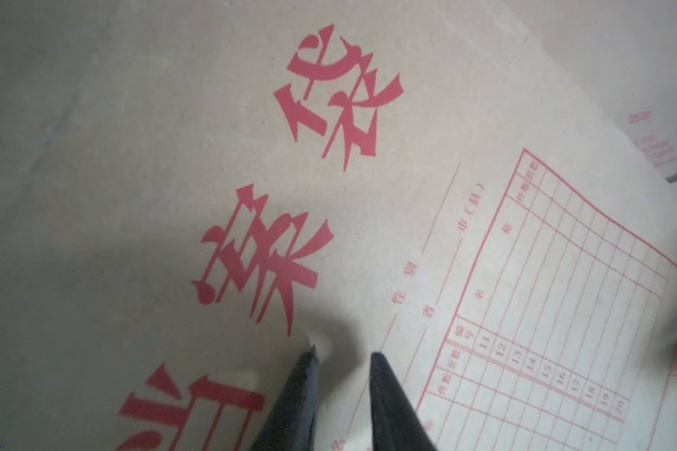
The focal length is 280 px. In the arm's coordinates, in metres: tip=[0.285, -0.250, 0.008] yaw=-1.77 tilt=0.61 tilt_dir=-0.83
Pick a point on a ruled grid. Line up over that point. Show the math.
Ruled grid: pixel (552, 305)
Spot straight below the gripper: (343, 370)
Error right in the picture ≈ 0.103 m
Error up in the picture ≈ 0.011 m
Picture right, in the arm's axes = (cos(yaw), sin(yaw)) = (cos(-1.77), sin(-1.77)) = (-0.198, -0.980)
Picture up, in the arm's axes = (-sin(yaw), cos(yaw)) = (0.980, -0.198)
Move = error right * picture right + error up * picture up = 0.103 * (-0.198, -0.980) + 0.011 * (0.980, -0.198) = (-0.010, -0.103) m
Goal = tip + move = (0.285, -0.250) + (-0.010, -0.103) = (0.275, -0.353) m
Length of the move = sqrt((-0.010)^2 + (-0.103)^2) = 0.103 m
Lined up before the move (within 0.02 m)? 0.103 >= 0.02, so no
